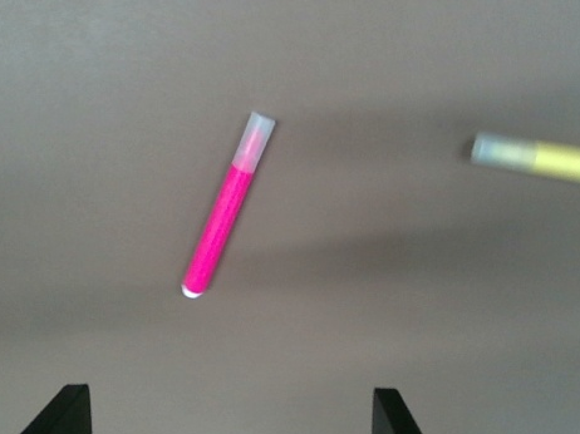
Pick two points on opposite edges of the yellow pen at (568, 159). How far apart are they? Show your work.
True span ≈ 2.2 cm
Edges: (565, 181), (571, 146)
Span in the image = sqrt((571 - 565)^2 + (181 - 146)^2) = 36 px
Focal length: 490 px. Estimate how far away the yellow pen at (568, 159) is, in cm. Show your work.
Distance from the camera = focal length * true span / span in the image = 490 * 2.2 / 36 = 29.9 cm
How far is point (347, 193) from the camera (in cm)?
31.9
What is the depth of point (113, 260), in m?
0.336
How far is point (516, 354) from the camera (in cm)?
35.4
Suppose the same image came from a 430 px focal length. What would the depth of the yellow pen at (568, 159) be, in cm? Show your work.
Distance from the camera = focal length * true span / span in the image = 430 * 2.2 / 36 = 26.3 cm
